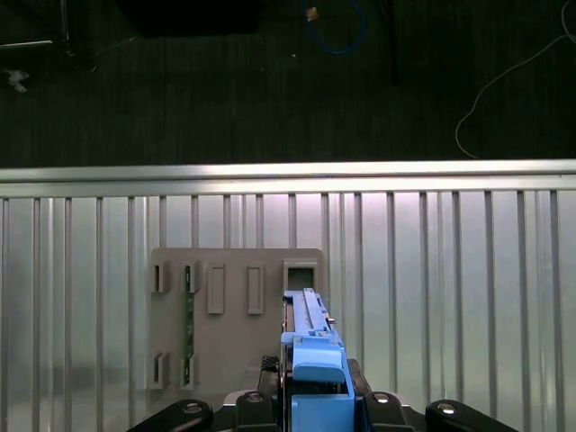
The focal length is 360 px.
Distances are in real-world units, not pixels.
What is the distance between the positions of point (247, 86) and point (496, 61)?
0.899 m

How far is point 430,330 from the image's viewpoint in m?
0.431

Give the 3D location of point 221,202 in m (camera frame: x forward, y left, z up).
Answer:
(0.435, 0.081, 0.022)

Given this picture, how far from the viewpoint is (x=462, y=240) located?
43.2 cm

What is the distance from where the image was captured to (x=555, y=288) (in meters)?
0.430

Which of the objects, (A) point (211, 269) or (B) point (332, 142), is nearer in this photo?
(A) point (211, 269)

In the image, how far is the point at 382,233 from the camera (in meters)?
0.433

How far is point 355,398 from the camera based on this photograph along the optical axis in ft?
0.377

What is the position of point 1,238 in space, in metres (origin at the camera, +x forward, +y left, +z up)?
(0.436, 0.355, -0.022)

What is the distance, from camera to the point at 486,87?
1261mm

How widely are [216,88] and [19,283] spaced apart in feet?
3.292

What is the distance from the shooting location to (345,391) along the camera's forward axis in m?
0.121

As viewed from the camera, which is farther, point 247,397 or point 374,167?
point 374,167

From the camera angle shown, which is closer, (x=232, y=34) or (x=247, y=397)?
(x=247, y=397)

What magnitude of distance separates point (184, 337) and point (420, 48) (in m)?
1.280

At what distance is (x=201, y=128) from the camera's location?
1.270 m

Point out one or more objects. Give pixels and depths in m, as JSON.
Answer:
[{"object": "slotted stand", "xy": [235, 314], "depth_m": 0.420}]

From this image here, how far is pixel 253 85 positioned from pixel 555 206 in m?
1.061
